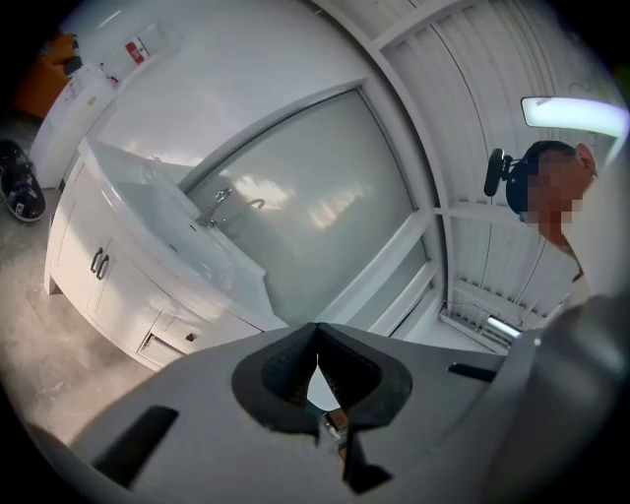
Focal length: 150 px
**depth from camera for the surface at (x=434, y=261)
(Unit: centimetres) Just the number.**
214.2

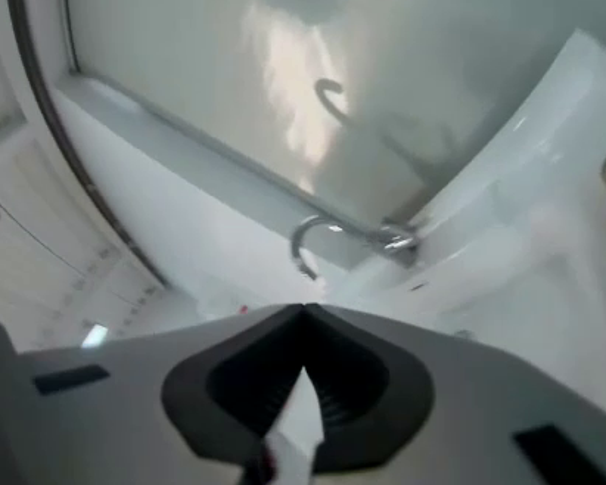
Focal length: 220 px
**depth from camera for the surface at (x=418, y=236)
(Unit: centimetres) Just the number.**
45.4

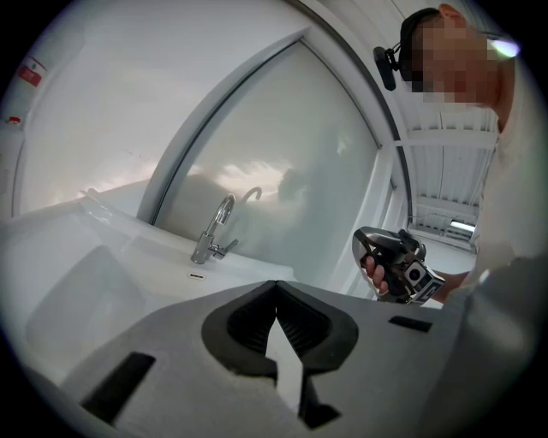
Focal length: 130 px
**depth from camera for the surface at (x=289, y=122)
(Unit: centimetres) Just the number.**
68.2

